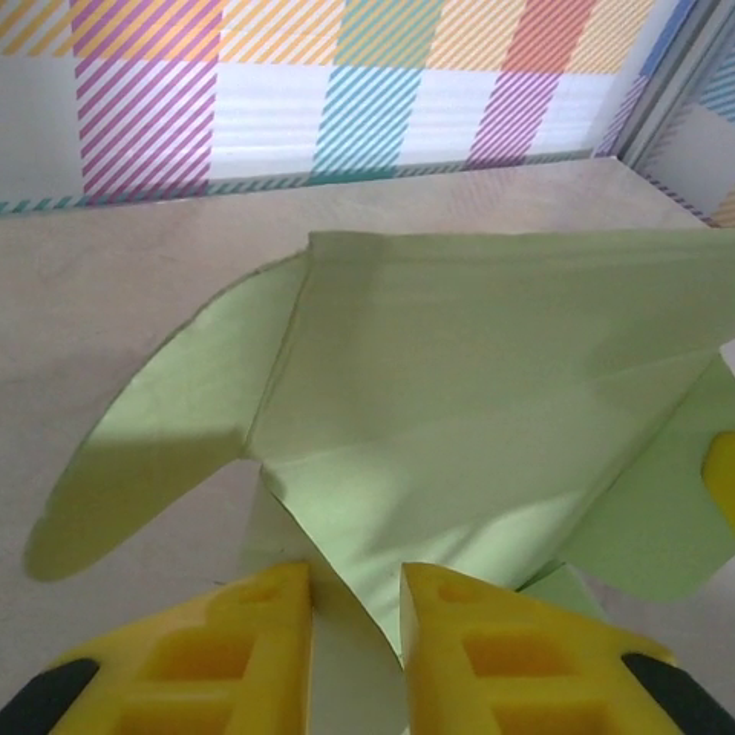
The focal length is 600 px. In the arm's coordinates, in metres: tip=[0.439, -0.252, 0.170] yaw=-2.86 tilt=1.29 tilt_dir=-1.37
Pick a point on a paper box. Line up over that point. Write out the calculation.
Paper box: at (484, 398)
Going straight down, the gripper lands at: (357, 597)
Offset right in the image ≈ 0.021 m
Offset up in the image ≈ 0.036 m
Image right, in the arm's axes = (cos(yaw), sin(yaw)) = (cos(-2.86), sin(-2.86)) = (-0.961, -0.278)
Image up, in the arm's axes = (-sin(yaw), cos(yaw)) = (0.278, -0.961)
Move = offset right · image right + offset up · image up = 0.021 · (-0.961, -0.278) + 0.036 · (0.278, -0.961) = (-0.010, -0.040) m
New position = tip + move = (0.439, -0.252) + (-0.010, -0.040) = (0.429, -0.292) m
Distance to move = √((-0.010)² + (-0.040)²) = 0.041 m
Already lined up (within 0.02 m)? 0.041 ≥ 0.02, so no
